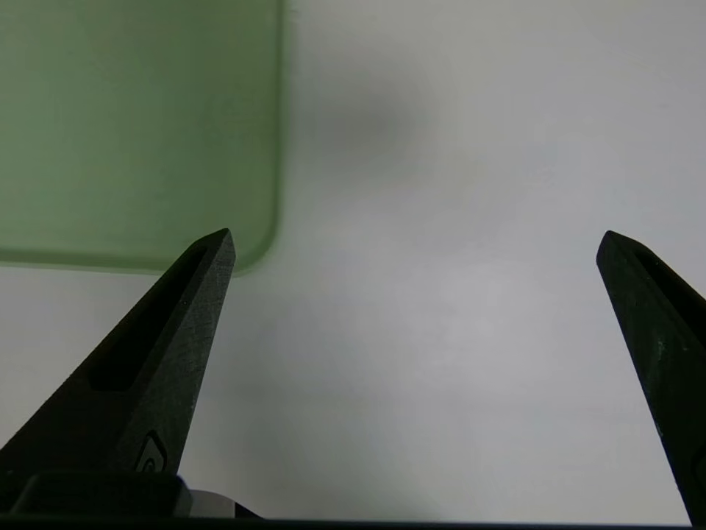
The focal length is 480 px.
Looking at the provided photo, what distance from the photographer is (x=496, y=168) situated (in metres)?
0.260

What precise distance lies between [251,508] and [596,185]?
11.13 inches

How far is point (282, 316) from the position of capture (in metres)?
0.277

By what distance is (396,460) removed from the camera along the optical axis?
11.50 inches

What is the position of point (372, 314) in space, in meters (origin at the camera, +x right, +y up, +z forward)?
(0.012, -0.029, 0.276)

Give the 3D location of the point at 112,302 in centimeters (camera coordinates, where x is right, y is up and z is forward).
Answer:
(-13.6, -2.2, 27.6)

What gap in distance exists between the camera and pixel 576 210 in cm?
26.3

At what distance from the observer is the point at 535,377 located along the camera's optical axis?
28.1cm

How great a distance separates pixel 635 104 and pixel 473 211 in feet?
0.343

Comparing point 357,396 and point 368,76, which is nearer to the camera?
point 368,76

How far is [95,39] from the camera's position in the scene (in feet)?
0.820

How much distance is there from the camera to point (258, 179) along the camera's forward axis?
0.263 metres

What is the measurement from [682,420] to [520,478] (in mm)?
242

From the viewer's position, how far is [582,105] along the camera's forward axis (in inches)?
9.97

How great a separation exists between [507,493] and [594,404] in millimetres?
78

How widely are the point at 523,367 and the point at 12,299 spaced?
29.8 cm

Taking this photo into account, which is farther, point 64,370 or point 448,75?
point 64,370

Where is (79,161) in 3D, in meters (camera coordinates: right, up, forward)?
(-0.147, 0.056, 0.261)

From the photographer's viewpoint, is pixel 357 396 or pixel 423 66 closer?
pixel 423 66

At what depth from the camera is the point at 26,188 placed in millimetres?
264

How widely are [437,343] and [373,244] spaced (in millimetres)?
70
